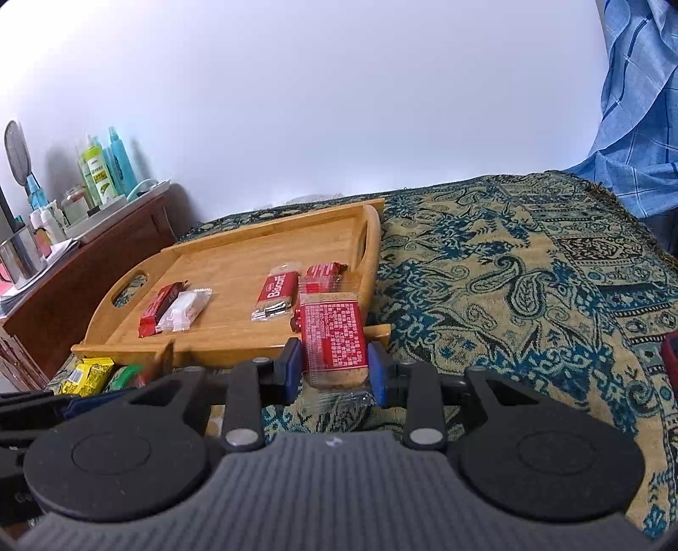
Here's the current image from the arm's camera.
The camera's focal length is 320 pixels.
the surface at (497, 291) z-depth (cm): 23.7
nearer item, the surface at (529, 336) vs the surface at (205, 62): surface at (529, 336)
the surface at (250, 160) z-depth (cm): 64.0
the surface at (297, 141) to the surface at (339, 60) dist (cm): 18.7
